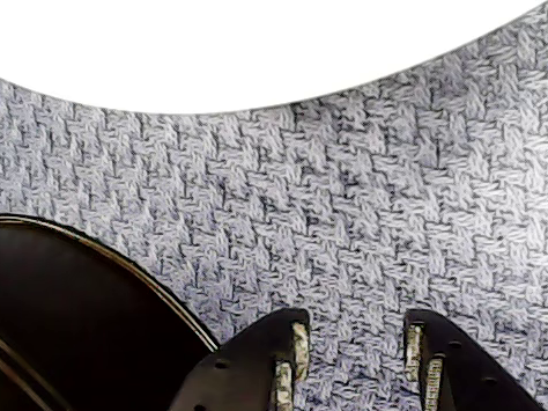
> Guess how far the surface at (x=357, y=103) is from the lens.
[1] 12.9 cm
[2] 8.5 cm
1
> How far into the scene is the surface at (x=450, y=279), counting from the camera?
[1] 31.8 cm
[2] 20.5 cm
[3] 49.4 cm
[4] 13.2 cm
4
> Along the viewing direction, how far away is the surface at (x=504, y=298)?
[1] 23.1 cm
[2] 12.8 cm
2
